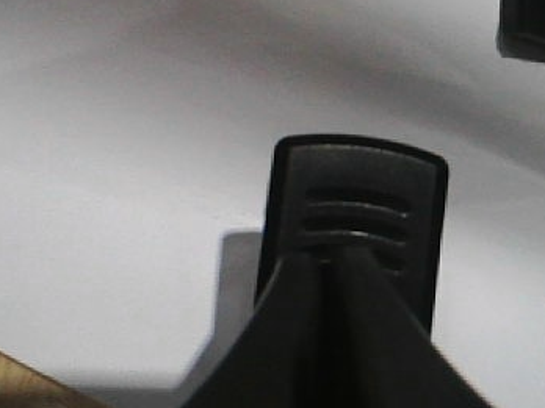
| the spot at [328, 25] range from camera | 22 centimetres |
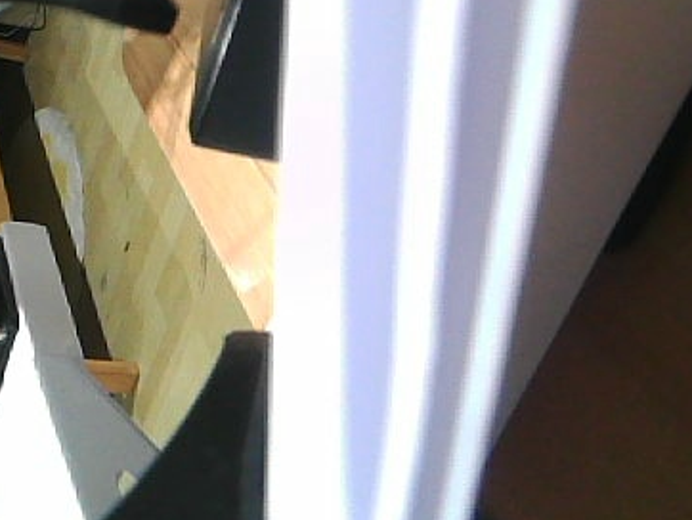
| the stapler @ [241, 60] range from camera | 13 centimetres |
